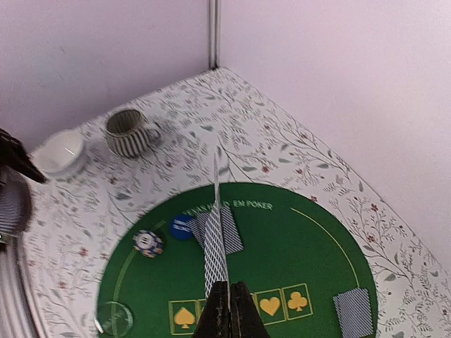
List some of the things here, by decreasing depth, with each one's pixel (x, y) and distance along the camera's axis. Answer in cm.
1. white bowl: [63, 154]; 46.2 cm
2. striped mug: [128, 133]; 44.4 cm
3. blue round token: [180, 229]; 40.4 cm
4. green poker mat: [297, 256]; 38.4 cm
5. poker chip: [146, 242]; 37.0 cm
6. clear round disc: [114, 319]; 30.3 cm

